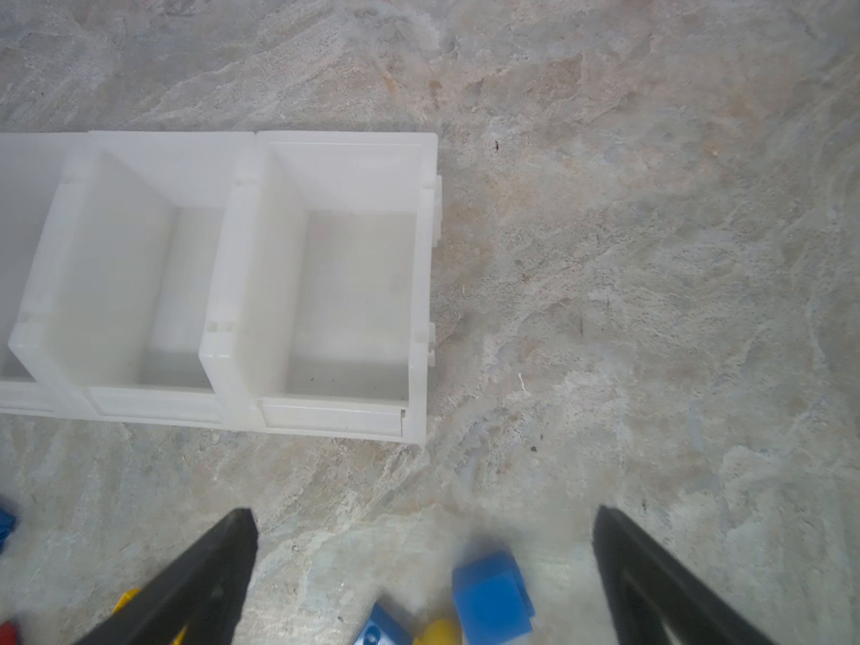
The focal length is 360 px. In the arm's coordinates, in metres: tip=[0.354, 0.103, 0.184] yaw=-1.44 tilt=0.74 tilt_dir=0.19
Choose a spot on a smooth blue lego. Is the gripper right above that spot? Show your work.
Smooth blue lego: at (489, 592)
Where the gripper would land: (449, 466)
Offset right in the picture ≈ 0.025 m
Offset up in the picture ≈ -0.064 m
Picture right, in the arm's axes = (cos(yaw), sin(yaw)) = (cos(-1.44), sin(-1.44)) = (0.130, -0.991)
Picture up, in the arm's axes = (-sin(yaw), cos(yaw)) = (0.991, 0.130)
Move = offset right · picture right + offset up · picture up = 0.025 · (0.130, -0.991) + (-0.064) · (0.991, 0.130) = (-0.060, -0.033) m
Goal = tip + move = (0.354, 0.103) + (-0.060, -0.033) = (0.294, 0.070) m
Length of the move = √((-0.060)² + (-0.033)²) = 0.068 m
Lined up (within 0.02 m)? 0.068 ≥ 0.02, so no
